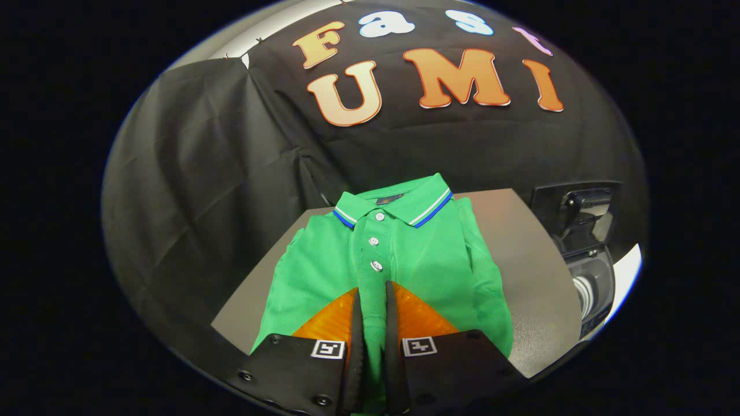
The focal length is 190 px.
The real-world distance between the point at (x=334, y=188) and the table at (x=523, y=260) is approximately 0.971 meters.
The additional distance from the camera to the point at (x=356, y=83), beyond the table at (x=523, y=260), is 0.444 meters.
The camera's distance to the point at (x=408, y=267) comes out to 0.161 meters.
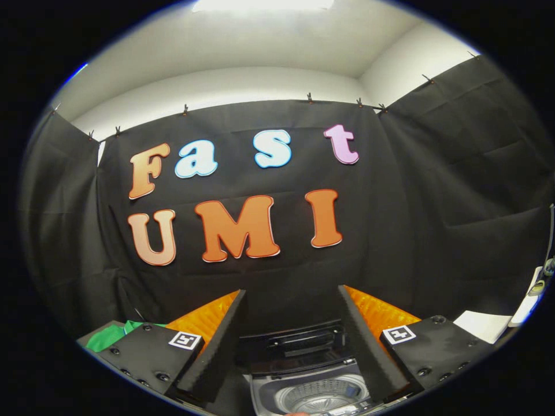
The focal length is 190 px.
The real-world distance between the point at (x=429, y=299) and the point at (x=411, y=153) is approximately 1.047 meters.
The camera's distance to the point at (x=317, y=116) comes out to 1.072 meters.
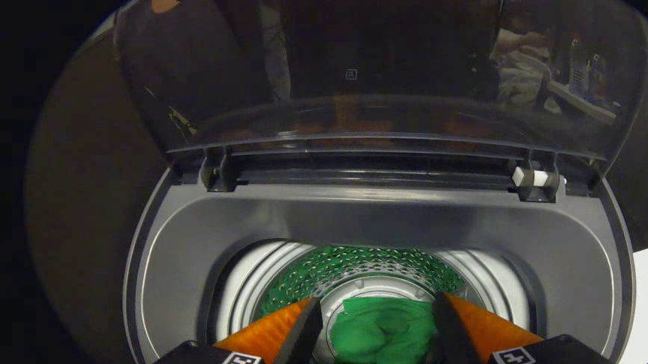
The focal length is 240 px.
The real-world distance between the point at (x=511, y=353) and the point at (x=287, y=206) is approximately 0.158 meters.
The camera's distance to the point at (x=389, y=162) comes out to 0.162 meters.
